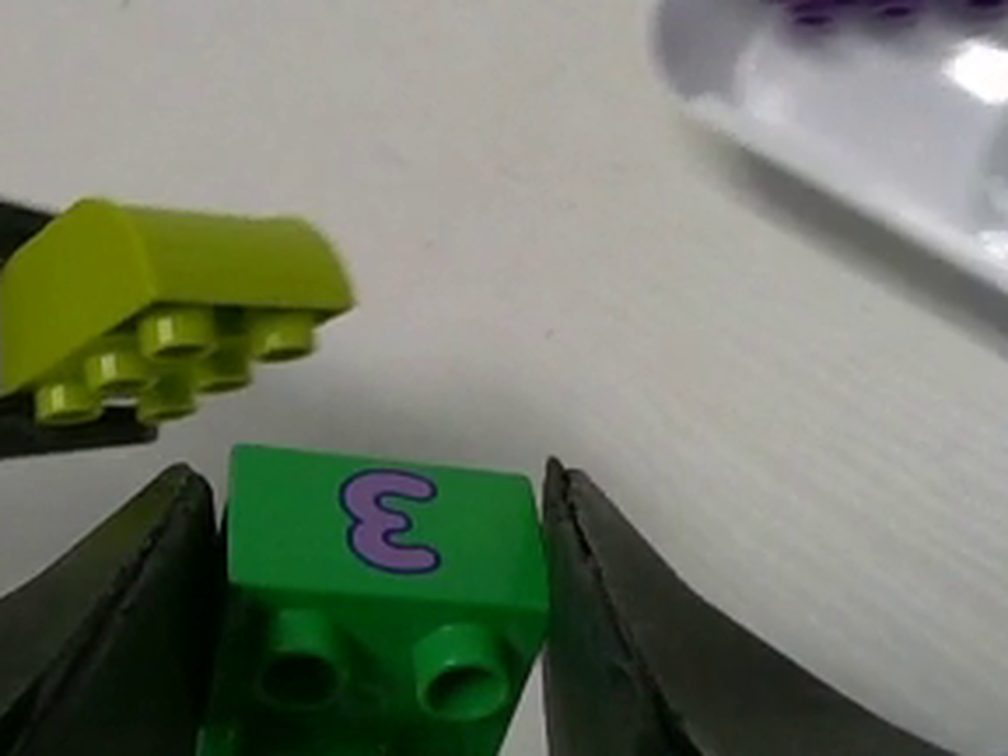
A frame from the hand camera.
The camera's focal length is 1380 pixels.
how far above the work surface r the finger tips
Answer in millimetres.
142 mm
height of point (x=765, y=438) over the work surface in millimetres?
0 mm
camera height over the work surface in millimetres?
266 mm
